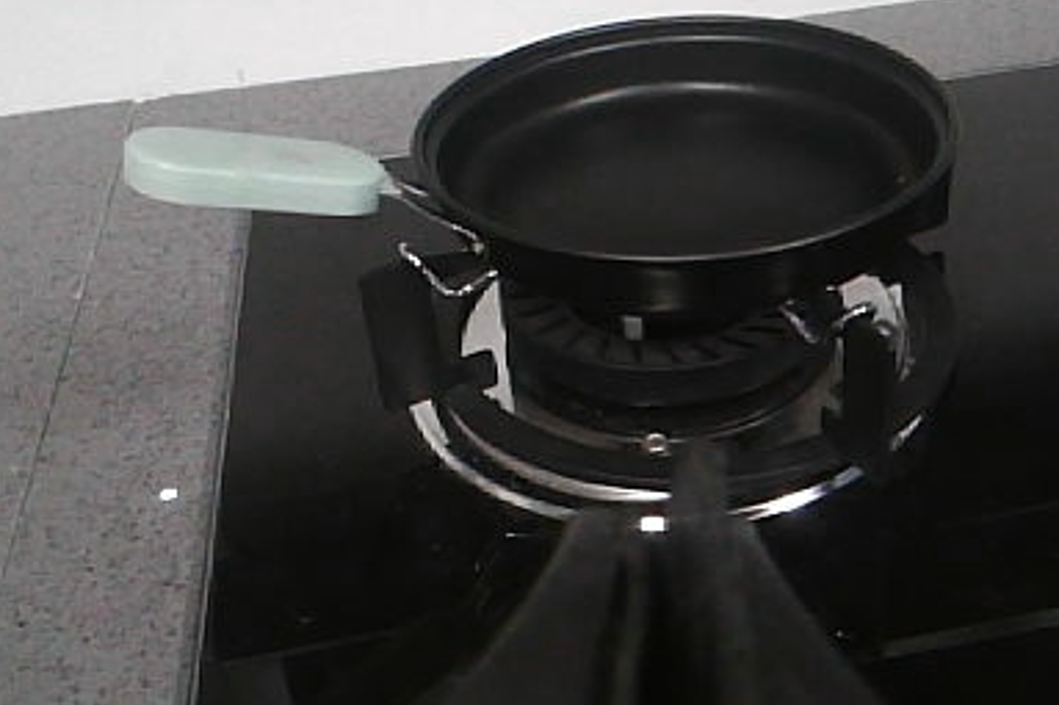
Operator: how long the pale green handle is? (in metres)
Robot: 0.066 meters.
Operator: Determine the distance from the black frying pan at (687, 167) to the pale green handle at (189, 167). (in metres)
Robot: 0.169 meters.
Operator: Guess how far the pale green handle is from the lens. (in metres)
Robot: 0.331 meters.
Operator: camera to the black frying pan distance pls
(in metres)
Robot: 0.448 meters.
